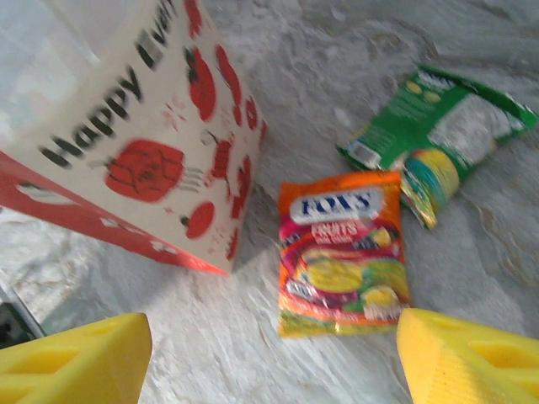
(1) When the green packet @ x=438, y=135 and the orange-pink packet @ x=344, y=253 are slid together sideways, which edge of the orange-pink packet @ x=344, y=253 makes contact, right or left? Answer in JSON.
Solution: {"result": "right"}
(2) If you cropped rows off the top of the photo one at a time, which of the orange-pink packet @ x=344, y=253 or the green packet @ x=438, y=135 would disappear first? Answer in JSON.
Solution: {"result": "the green packet"}
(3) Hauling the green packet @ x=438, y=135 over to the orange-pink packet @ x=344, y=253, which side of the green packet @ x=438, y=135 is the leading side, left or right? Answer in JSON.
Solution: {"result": "left"}
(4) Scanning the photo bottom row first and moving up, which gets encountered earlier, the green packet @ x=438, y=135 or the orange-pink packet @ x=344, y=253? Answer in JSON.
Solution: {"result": "the orange-pink packet"}
